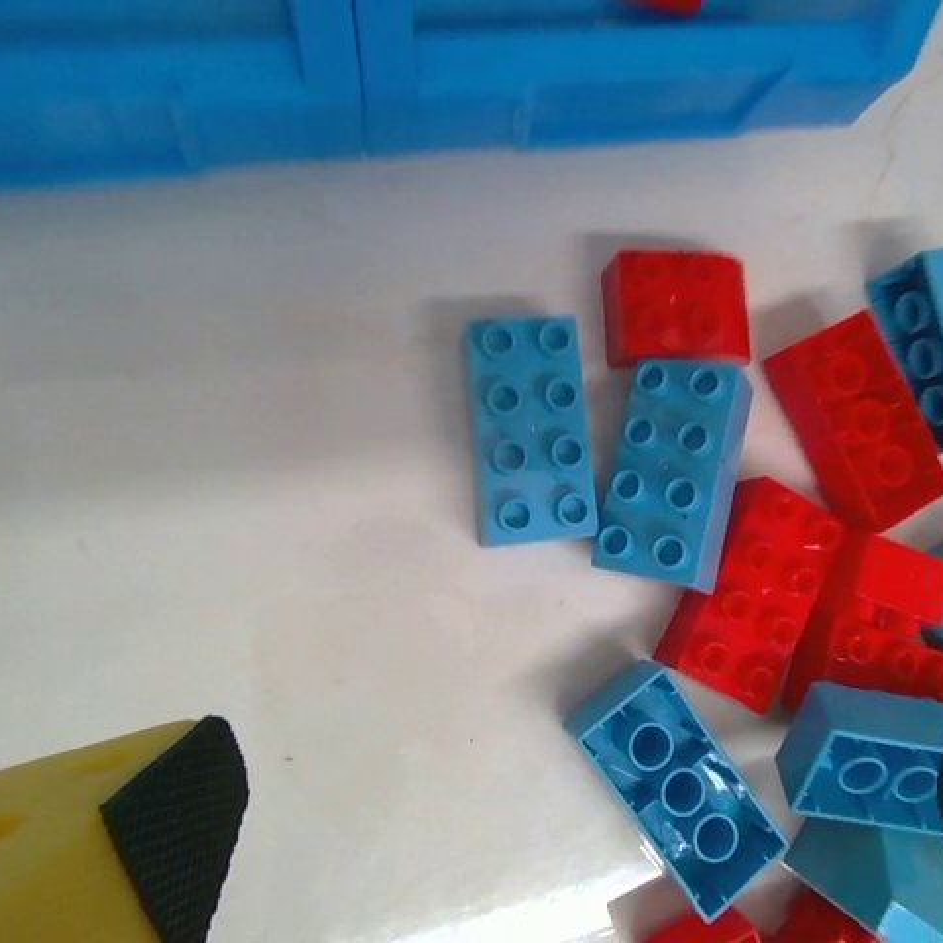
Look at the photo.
<question>If a tool sweeps the red lego at pixel x=839, y=388 rightward in the camera image, does the red lego at pixel x=839, y=388 get closer to the light blue brick at pixel x=643, y=737?</question>
<answer>no</answer>
<question>Which way in the image should the red lego at pixel x=839, y=388 be dragged so it ends up nearer the light blue brick at pixel x=643, y=737, right or left?</question>
<answer>left</answer>
<question>If the photo were a map with north at the top, would the red lego at pixel x=839, y=388 be south of the light blue brick at pixel x=643, y=737?</question>
<answer>no</answer>
